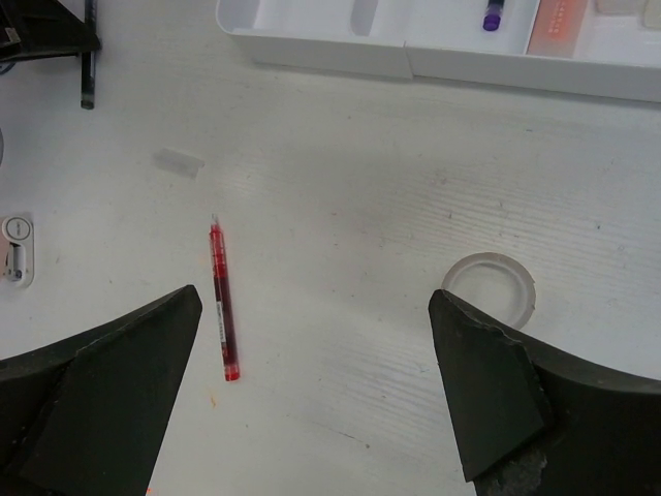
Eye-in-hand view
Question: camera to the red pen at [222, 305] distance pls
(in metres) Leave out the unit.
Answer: 0.298

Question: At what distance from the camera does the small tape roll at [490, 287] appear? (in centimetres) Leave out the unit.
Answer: 24.3

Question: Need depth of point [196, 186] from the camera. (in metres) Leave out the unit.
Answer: 0.319

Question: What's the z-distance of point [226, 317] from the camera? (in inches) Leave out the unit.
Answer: 11.7

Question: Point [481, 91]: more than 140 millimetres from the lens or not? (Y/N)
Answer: Y

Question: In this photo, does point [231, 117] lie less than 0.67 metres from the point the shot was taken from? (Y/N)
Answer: Y

